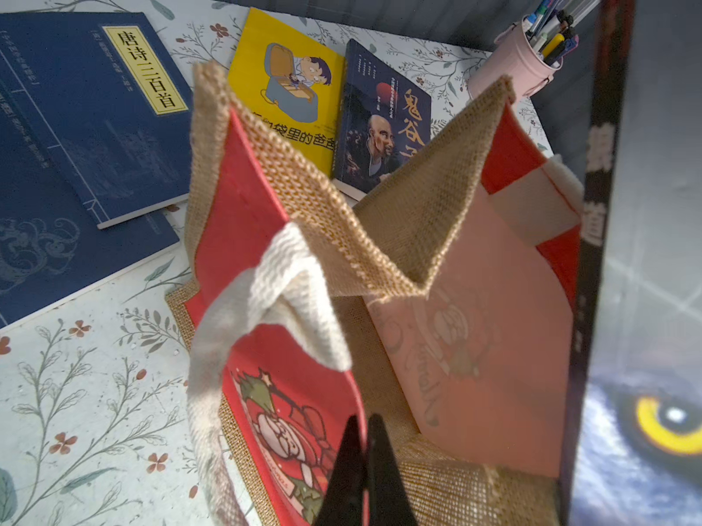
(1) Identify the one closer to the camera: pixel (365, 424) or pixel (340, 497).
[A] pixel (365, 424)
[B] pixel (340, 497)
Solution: [B]
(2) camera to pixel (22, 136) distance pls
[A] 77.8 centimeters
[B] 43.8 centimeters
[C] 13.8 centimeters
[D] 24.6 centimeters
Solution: [D]
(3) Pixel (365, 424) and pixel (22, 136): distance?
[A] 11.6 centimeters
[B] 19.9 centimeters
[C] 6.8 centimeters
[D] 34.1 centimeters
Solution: [D]
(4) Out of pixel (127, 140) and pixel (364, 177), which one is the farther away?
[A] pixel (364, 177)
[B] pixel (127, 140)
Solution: [A]
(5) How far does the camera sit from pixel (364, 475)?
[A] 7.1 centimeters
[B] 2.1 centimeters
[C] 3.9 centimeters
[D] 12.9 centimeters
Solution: [A]
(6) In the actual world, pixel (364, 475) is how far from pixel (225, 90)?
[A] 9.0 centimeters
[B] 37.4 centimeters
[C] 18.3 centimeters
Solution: [A]
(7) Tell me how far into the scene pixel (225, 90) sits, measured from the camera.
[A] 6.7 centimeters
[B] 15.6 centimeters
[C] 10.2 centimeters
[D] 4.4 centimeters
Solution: [A]
